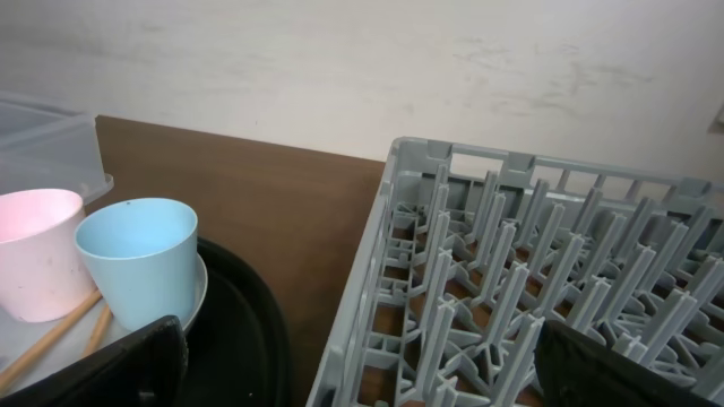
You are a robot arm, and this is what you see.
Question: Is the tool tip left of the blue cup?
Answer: no

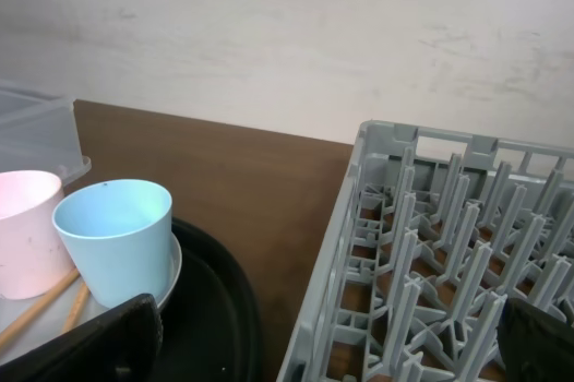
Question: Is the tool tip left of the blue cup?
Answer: no

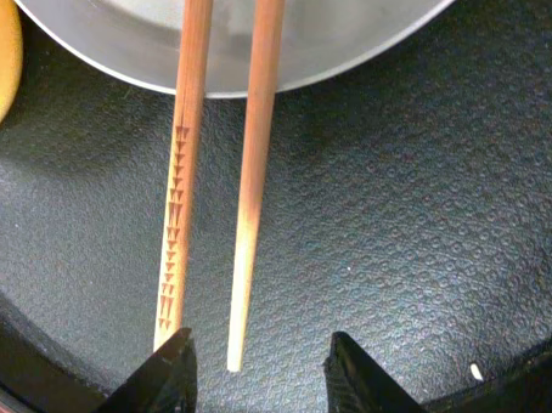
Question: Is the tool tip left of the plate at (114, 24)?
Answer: no

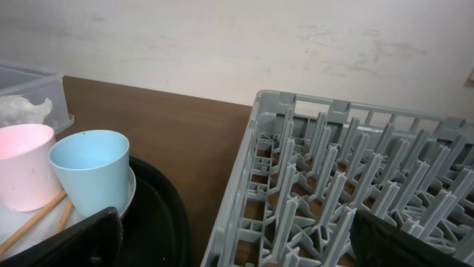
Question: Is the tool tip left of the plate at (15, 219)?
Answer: no

